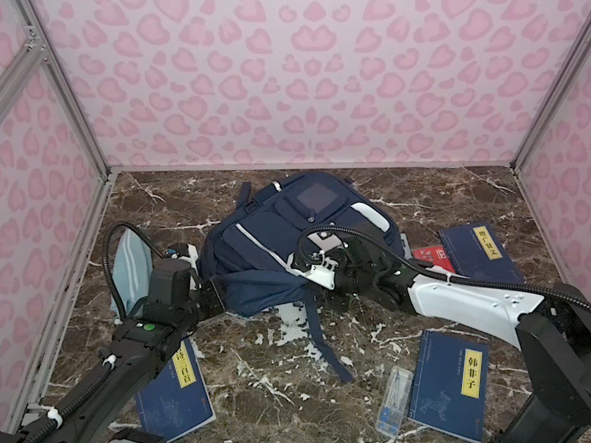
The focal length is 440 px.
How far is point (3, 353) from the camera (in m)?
0.859
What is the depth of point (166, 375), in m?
0.855
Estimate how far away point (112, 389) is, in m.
0.515
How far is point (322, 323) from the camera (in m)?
0.931
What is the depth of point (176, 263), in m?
0.693
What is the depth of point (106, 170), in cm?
125.8
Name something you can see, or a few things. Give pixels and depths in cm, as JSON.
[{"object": "clear plastic pen case", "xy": [398, 386], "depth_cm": 84.7}]
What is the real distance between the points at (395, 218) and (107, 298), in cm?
70.8
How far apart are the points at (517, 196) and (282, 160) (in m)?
0.643
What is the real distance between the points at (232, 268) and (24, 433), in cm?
50.0
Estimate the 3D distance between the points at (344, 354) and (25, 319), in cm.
68.1
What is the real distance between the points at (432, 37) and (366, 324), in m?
0.655
